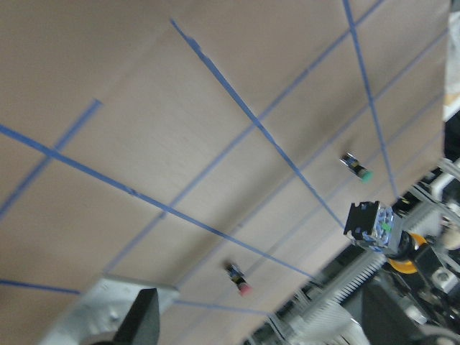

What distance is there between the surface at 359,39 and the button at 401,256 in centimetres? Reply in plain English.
Between the surface at 359,39 and the button at 401,256, the distance is 32.4cm.
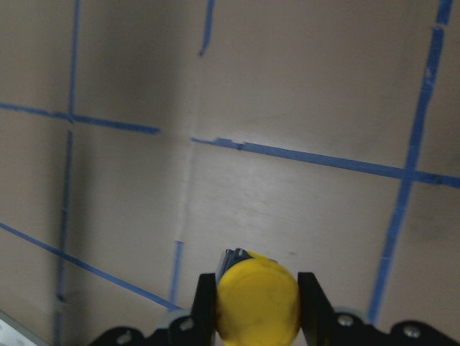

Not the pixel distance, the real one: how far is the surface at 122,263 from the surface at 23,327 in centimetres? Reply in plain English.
The Euclidean distance from the surface at 122,263 to the surface at 23,327 measures 33.7cm.
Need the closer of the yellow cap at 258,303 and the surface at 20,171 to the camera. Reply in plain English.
For the yellow cap at 258,303 versus the surface at 20,171, closer to the camera is the yellow cap at 258,303.
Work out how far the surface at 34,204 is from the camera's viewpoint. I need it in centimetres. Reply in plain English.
The surface at 34,204 is at a depth of 60.7cm.
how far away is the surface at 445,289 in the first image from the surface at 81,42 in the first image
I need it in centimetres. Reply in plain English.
The distance from the surface at 81,42 in the first image to the surface at 445,289 in the first image is 53.3cm.
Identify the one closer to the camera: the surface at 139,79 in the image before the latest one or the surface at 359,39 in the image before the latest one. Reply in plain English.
Between the surface at 139,79 in the image before the latest one and the surface at 359,39 in the image before the latest one, the one that comes first in depth is the surface at 139,79 in the image before the latest one.
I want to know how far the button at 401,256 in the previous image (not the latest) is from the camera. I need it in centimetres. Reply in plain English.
The estimated depth of the button at 401,256 in the previous image (not the latest) from the camera is 47.1cm.
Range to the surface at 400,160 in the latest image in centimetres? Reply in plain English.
Along the camera's viewing axis, the surface at 400,160 in the latest image is 31.8cm out.
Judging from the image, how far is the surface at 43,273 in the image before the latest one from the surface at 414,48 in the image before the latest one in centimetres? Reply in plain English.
The straight-line distance between the surface at 43,273 in the image before the latest one and the surface at 414,48 in the image before the latest one is 67.0cm.
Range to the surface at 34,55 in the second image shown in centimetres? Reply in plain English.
Along the camera's viewing axis, the surface at 34,55 in the second image shown is 57.2cm out.
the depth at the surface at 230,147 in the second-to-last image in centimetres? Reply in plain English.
The surface at 230,147 in the second-to-last image has a depth from the camera of 49.5cm.
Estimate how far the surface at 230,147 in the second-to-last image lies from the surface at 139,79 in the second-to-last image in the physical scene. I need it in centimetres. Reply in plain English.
The real-world distance between the surface at 139,79 in the second-to-last image and the surface at 230,147 in the second-to-last image is approximately 16.3cm.
